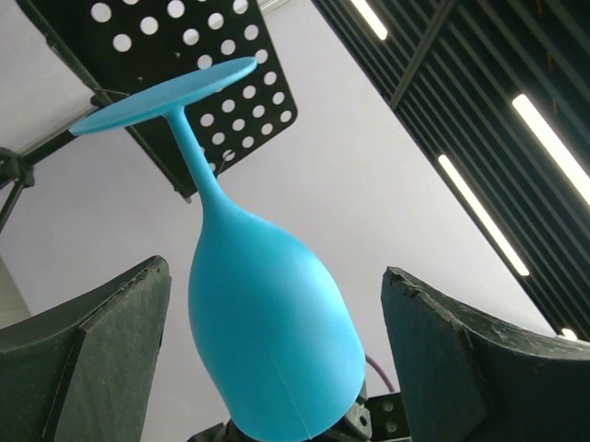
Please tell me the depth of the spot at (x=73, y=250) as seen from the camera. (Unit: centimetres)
Close to 89.0 centimetres.

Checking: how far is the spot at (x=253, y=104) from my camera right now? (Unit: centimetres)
It's roughly 69.3 centimetres from the lens.

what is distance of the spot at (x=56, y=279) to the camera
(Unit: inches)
Roughly 34.6 inches from the viewpoint.

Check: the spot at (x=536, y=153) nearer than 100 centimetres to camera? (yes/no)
No.

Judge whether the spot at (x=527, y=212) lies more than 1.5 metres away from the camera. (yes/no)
Yes.

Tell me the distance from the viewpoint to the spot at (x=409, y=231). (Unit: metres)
About 0.894 metres.

